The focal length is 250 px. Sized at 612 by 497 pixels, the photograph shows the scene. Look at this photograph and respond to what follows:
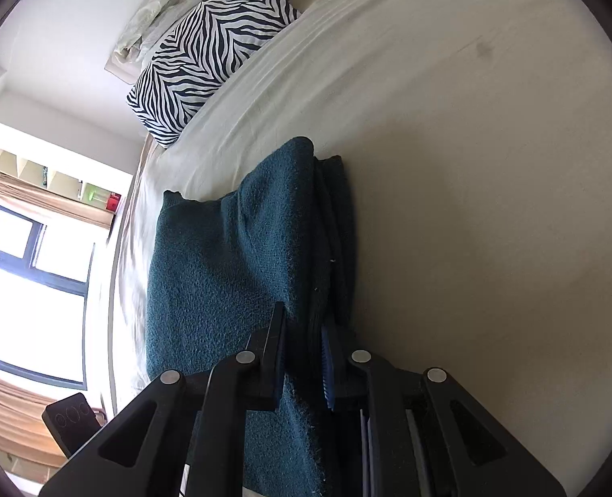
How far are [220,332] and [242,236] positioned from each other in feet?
0.24

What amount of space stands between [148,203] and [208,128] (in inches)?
12.91

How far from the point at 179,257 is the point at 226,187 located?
0.426 feet

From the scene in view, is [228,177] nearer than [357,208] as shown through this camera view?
No

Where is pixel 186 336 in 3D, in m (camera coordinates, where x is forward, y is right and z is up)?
(0.162, -0.089, -0.066)

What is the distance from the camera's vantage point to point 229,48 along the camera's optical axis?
0.43 meters

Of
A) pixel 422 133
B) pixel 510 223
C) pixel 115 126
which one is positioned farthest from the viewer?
pixel 115 126

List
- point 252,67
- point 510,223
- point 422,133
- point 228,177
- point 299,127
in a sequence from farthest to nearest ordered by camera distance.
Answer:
point 252,67
point 228,177
point 299,127
point 422,133
point 510,223

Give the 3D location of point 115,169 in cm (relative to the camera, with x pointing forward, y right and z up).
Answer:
(153.3, -158.5, 64.8)

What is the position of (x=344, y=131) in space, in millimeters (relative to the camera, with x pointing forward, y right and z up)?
(195, 33, 100)

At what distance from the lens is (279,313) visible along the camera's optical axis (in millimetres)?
104

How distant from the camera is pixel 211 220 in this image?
226mm

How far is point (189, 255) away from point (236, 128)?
0.754ft

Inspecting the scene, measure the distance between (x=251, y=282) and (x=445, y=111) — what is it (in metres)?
0.18

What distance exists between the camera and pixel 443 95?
13.9cm

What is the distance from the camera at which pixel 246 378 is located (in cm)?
7.1

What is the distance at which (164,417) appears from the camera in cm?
4.8

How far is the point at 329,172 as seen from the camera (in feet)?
0.57

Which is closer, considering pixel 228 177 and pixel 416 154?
pixel 416 154

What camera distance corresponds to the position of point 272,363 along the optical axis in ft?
0.25

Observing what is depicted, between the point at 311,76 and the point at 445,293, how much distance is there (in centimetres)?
26.9

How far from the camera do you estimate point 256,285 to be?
15.1cm

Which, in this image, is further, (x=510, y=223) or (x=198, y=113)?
(x=198, y=113)
